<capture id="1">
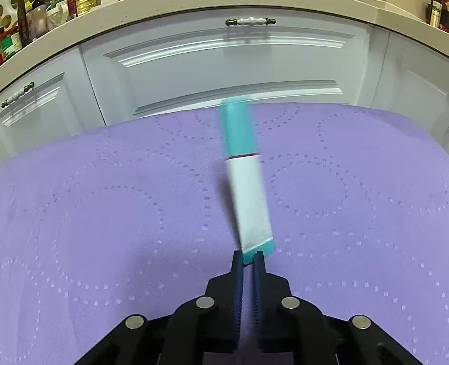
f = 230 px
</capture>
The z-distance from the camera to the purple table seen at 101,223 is 15.4 cm.
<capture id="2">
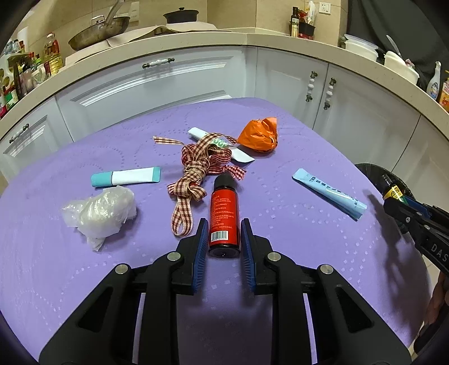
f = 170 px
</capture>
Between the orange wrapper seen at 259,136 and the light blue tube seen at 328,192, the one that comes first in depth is the light blue tube.
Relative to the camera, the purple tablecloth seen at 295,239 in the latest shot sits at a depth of 13.3 cm.
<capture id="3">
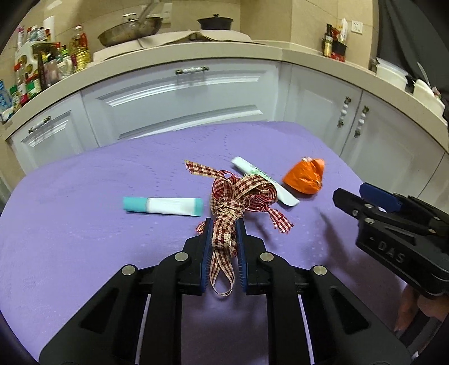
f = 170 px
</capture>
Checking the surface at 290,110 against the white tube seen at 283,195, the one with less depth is the white tube seen at 283,195.
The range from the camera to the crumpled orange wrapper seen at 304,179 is 17.5 cm.
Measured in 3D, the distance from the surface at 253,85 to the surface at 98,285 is 79.5 cm.
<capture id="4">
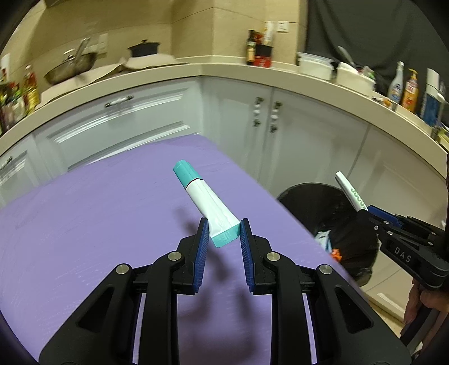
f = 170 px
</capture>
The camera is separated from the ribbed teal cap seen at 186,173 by 15.2 cm.
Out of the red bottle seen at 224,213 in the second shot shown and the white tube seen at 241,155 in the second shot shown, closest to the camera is the red bottle.
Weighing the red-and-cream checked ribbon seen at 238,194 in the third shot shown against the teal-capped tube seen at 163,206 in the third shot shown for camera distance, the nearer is the red-and-cream checked ribbon.
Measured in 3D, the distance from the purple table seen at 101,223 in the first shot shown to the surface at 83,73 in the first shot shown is 46.2 cm.
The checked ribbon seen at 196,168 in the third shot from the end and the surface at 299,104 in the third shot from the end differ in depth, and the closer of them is the checked ribbon seen at 196,168 in the third shot from the end.
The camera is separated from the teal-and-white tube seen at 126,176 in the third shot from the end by 17.4 cm.
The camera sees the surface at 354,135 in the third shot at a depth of 45.5 cm.
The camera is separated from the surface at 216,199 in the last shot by 13.5 cm.
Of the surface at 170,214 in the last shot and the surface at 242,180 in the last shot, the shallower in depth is the surface at 170,214 in the last shot.
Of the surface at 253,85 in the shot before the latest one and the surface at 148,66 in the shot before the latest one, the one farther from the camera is the surface at 253,85 in the shot before the latest one.
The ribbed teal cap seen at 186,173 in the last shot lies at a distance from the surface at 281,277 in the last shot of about 11.7 cm.
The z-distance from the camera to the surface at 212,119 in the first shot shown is 23.7 cm.
